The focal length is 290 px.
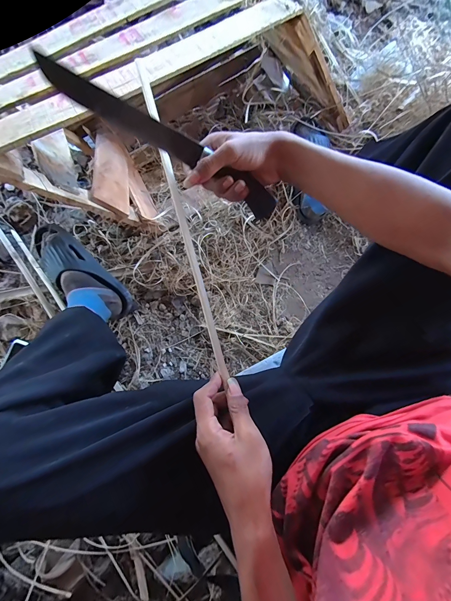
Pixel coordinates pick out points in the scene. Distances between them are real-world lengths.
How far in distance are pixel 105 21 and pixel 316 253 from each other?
0.684m

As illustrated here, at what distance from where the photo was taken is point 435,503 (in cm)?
26.1

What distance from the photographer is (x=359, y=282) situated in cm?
38.0

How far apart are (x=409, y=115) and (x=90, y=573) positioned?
1.231m

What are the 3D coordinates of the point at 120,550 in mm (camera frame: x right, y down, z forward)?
(-189, 451, 522)

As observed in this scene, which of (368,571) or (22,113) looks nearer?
(368,571)

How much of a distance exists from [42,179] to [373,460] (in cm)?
65.9

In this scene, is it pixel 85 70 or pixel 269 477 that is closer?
pixel 269 477

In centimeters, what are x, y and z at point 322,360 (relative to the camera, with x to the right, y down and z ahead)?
(12.9, 8.0, 38.2)

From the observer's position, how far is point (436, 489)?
0.280m

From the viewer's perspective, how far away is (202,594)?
1.746 feet

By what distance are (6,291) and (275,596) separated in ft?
2.581

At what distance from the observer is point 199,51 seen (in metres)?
0.490

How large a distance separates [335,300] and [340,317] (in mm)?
24

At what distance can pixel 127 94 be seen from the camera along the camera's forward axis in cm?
47.1

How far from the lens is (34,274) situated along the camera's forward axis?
715mm

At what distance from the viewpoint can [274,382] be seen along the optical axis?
1.229 ft

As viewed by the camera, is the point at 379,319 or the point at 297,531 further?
the point at 379,319

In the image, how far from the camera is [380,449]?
289 mm

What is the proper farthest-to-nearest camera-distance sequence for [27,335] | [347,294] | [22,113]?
[27,335] > [22,113] > [347,294]

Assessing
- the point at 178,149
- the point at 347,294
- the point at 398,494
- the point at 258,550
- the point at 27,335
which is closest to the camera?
the point at 258,550

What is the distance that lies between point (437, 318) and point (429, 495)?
191 millimetres

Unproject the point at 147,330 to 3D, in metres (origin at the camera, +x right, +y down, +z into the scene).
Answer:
(-0.187, 0.072, 0.698)
